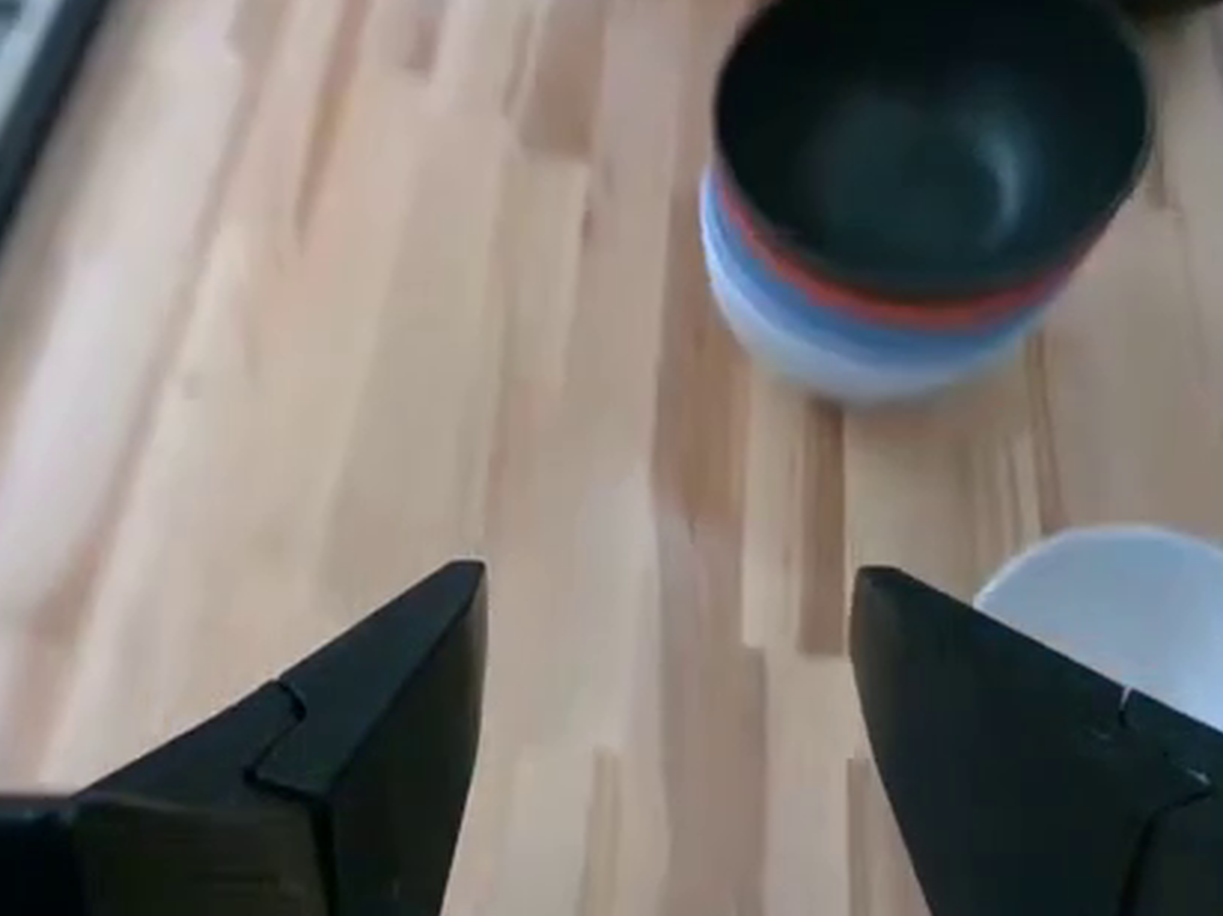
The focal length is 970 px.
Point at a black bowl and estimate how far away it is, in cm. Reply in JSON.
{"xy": [932, 81], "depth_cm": 40.5}
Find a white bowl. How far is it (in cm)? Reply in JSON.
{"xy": [1138, 599], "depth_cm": 36.1}
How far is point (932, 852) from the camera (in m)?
0.088
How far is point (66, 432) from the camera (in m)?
0.425
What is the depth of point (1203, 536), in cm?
42.8
